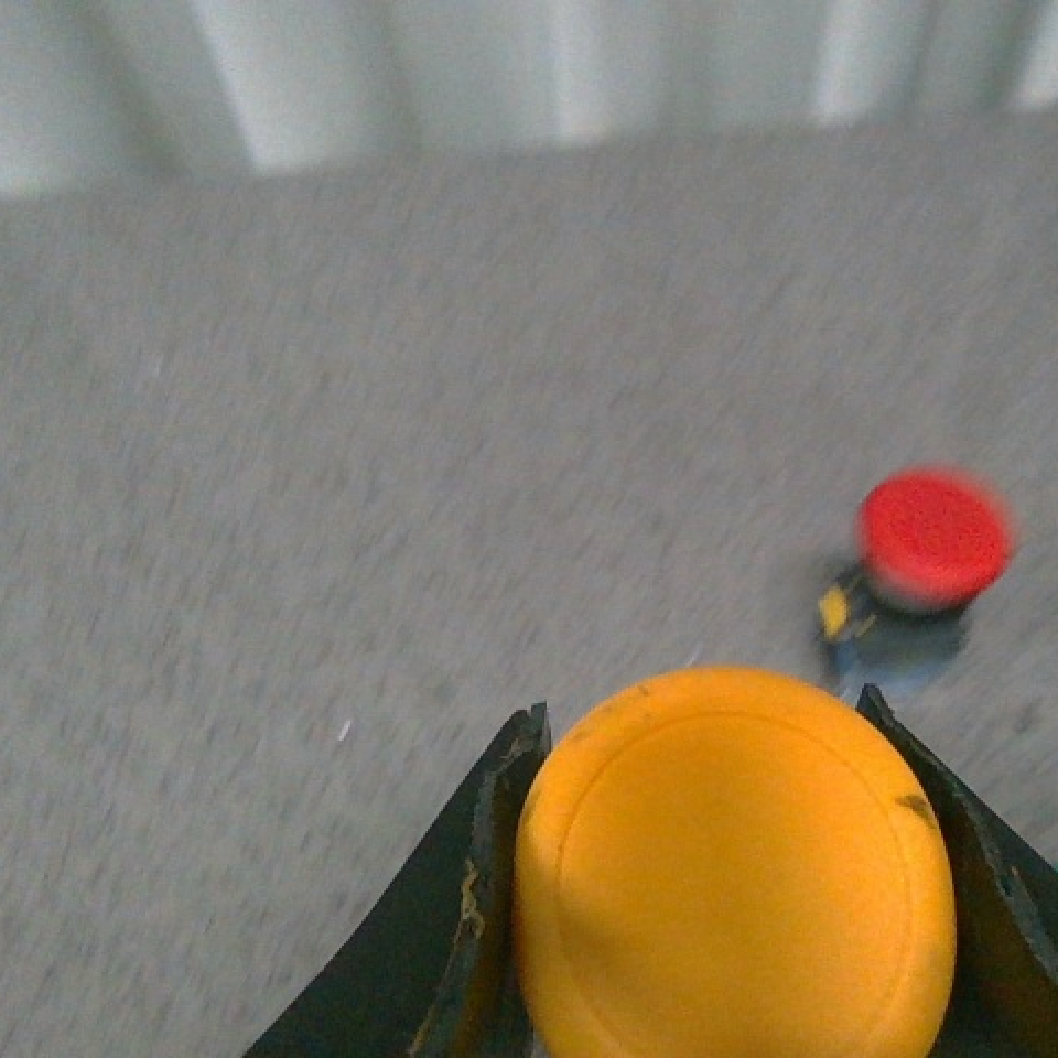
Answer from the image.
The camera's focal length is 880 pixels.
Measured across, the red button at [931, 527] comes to four centimetres.
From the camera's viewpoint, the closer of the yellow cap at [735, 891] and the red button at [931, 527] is the yellow cap.
